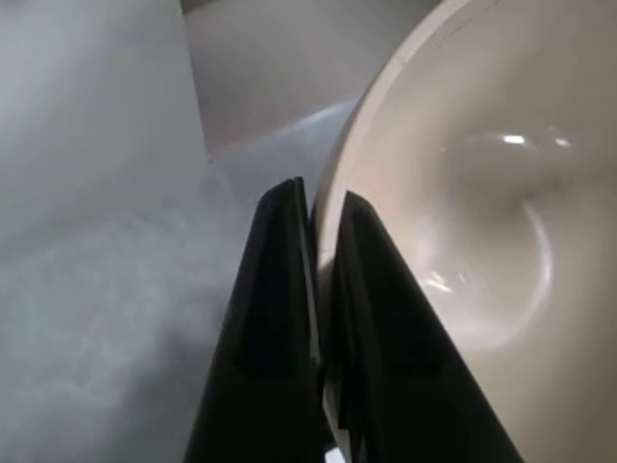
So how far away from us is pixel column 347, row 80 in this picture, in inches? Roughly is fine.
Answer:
26 inches, roughly.
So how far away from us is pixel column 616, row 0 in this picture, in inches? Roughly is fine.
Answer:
5 inches, roughly.
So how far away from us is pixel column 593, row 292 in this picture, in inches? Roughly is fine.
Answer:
7 inches, roughly.
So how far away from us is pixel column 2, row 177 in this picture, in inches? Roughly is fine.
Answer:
14 inches, roughly.
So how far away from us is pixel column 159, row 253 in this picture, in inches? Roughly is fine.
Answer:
27 inches, roughly.
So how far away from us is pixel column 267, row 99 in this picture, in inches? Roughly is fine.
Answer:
25 inches, roughly.
